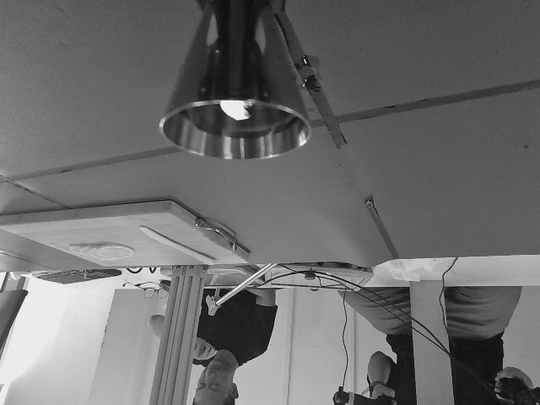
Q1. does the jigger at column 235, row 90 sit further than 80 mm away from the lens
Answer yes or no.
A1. Yes.

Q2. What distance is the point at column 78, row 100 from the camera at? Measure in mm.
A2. Approximately 317 mm.

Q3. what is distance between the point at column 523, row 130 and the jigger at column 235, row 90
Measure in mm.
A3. Approximately 289 mm.

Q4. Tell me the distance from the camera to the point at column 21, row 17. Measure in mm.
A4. Approximately 242 mm.

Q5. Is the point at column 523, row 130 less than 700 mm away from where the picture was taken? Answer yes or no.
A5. Yes.

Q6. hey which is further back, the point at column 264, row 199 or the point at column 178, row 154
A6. The point at column 264, row 199.

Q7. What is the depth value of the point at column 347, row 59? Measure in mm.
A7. Approximately 253 mm.

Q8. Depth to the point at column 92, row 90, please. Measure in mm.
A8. Approximately 302 mm.

